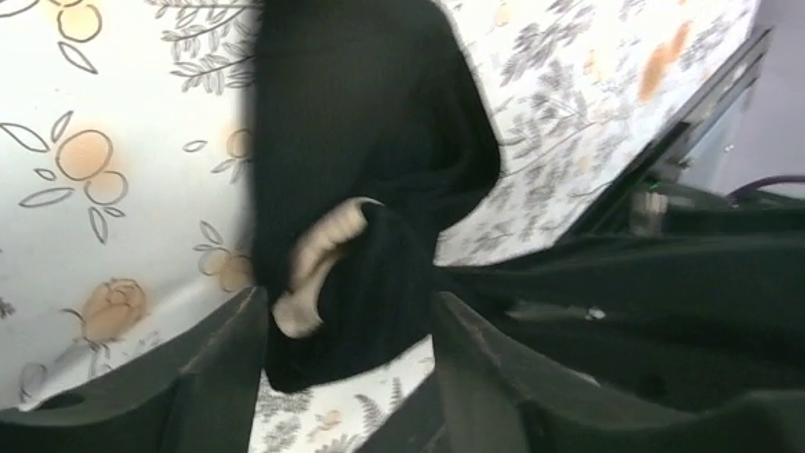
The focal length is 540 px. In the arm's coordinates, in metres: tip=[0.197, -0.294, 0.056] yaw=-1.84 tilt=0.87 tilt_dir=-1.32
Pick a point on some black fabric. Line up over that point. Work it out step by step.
Black fabric: at (367, 107)
Spot straight below the gripper: (312, 282)
Gap right in the image ~ 0.032 m
Gap up in the image ~ 0.044 m
Image right, in the arm's axes = (cos(yaw), sin(yaw)) = (cos(-1.84), sin(-1.84)) = (-0.266, -0.964)
Image up, in the arm's axes = (-sin(yaw), cos(yaw)) = (0.964, -0.266)
Move = gap right * image right + gap up * image up = 0.032 * (-0.266, -0.964) + 0.044 * (0.964, -0.266) = (0.034, -0.043) m
Target = tip + move = (0.197, -0.294) + (0.034, -0.043) = (0.231, -0.337) m
Distance to move = sqrt(0.034**2 + (-0.043)**2) = 0.055 m
Lined up before the move (within 0.02 m)? 0.055 >= 0.02, so no
